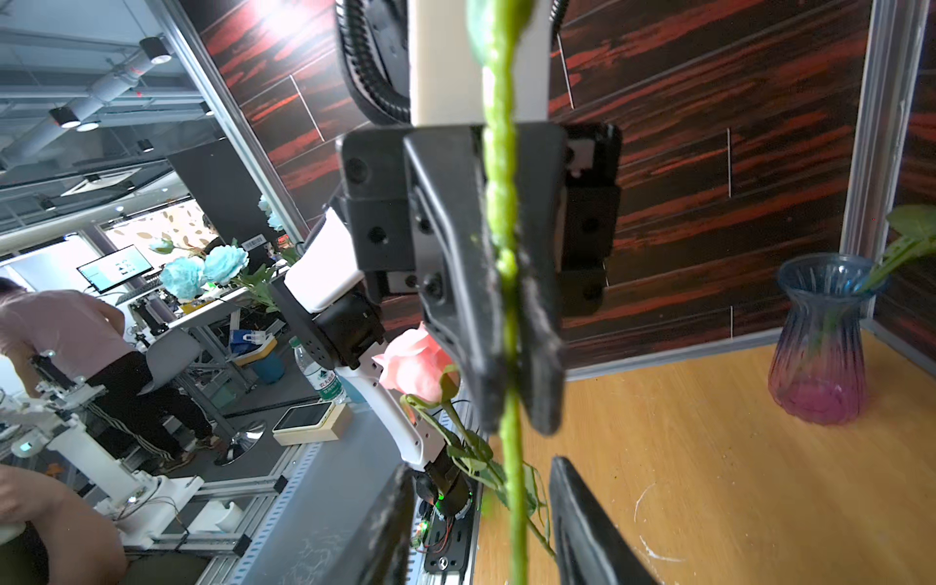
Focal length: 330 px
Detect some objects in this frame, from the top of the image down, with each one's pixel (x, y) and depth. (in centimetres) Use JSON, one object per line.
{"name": "blue flower", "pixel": [223, 263], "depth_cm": 66.1}
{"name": "blue flower", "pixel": [184, 278], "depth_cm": 63.3}
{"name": "smartphone", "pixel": [309, 416], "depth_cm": 90.8}

